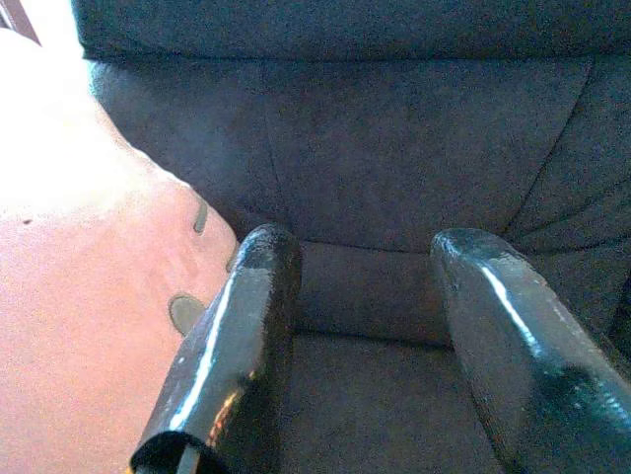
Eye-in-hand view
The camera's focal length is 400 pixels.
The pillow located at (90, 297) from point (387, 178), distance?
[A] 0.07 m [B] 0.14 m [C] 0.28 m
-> C
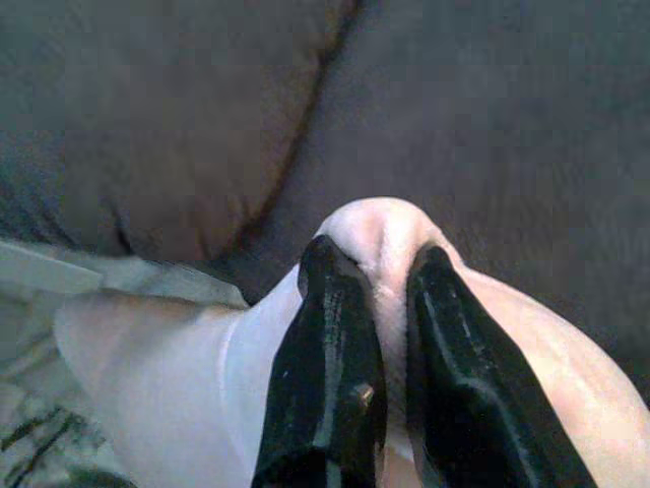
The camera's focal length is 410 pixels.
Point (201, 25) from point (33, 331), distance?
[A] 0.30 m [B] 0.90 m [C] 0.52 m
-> B
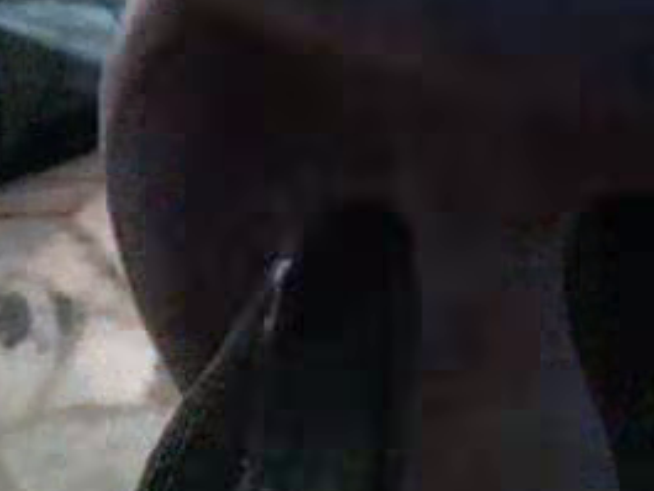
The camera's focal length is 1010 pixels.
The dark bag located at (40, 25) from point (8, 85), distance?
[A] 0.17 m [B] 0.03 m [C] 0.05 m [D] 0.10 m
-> C
